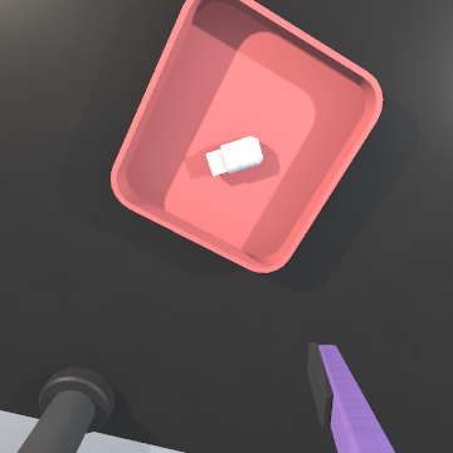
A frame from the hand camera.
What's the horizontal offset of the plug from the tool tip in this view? 0.9 inches to the right
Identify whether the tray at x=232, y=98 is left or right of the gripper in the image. Right
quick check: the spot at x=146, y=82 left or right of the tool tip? Left
